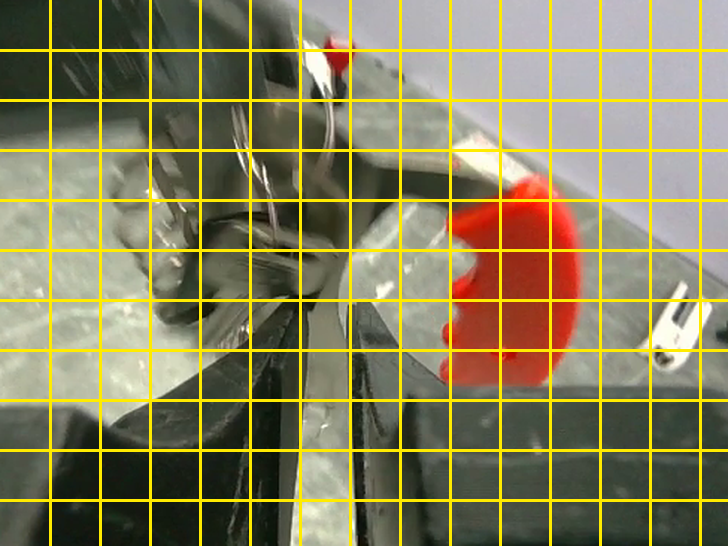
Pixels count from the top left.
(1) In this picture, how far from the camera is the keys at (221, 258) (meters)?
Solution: 0.106 meters
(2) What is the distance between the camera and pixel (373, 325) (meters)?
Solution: 0.121 meters
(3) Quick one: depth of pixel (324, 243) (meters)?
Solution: 0.108 meters
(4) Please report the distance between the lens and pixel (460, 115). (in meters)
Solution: 0.720 meters
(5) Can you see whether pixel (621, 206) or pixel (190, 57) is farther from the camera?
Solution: Pixel (621, 206)
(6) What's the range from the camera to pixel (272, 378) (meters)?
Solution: 0.096 meters
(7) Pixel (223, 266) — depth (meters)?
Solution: 0.107 meters
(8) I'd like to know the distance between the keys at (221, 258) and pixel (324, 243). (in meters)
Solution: 0.019 meters
